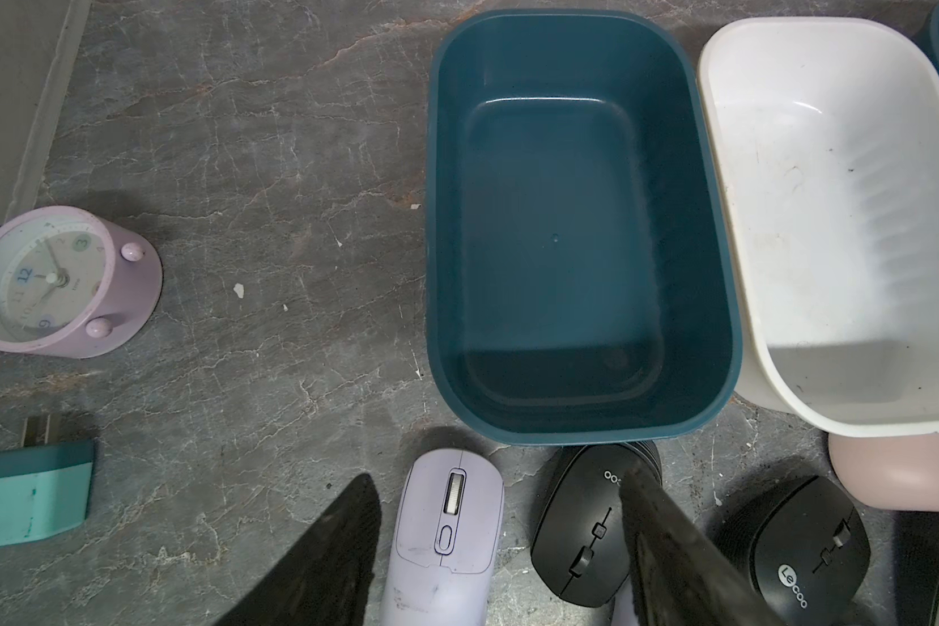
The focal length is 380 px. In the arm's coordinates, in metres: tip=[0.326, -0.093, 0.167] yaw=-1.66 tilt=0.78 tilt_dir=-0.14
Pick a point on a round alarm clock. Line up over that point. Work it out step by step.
Round alarm clock: at (59, 279)
Going straight down, the gripper lands at: (491, 448)
Offset right in the picture ≈ -0.263 m
Offset up in the picture ≈ 0.093 m
Picture right, in the arm's axes = (cos(yaw), sin(yaw)) = (cos(-1.66), sin(-1.66)) = (-0.089, -0.996)
Picture up, in the arm's axes = (-sin(yaw), cos(yaw)) = (0.996, -0.089)
Move = offset right × picture right + offset up × picture up = -0.263 × (-0.089, -0.996) + 0.093 × (0.996, -0.089) = (0.116, 0.254) m
Target = tip + move = (0.326, -0.093) + (0.116, 0.254) = (0.442, 0.161) m
Distance to move = √(0.116² + 0.254²) = 0.279 m
Lined up before the move (within 0.02 m)? 0.279 ≥ 0.02, so no
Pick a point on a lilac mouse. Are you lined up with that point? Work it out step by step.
Lilac mouse: at (445, 543)
Going straight down, the gripper lands at: (491, 448)
Offset right in the picture ≈ -0.025 m
Offset up in the picture ≈ -0.040 m
Picture right, in the arm's axes = (cos(yaw), sin(yaw)) = (cos(-1.66), sin(-1.66)) = (-0.089, -0.996)
Picture up, in the arm's axes = (-sin(yaw), cos(yaw)) = (0.996, -0.089)
Move = offset right × picture right + offset up × picture up = -0.025 × (-0.089, -0.996) + (-0.040) × (0.996, -0.089) = (-0.038, 0.028) m
Target = tip + move = (0.326, -0.093) + (-0.038, 0.028) = (0.288, -0.065) m
Distance to move = √((-0.038)² + 0.028²) = 0.047 m
Lined up (within 0.02 m)? 0.047 ≥ 0.02, so no
